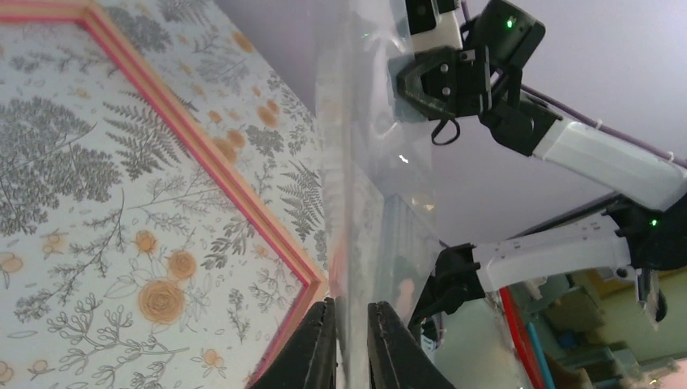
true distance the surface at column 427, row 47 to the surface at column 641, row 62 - 0.55 m.
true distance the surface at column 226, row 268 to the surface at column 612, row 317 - 6.49 m.
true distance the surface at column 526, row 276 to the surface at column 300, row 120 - 0.46 m.
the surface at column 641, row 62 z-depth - 0.63 m.
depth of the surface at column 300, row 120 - 0.67 m.
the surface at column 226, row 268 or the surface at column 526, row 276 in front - The surface at column 226, row 268.
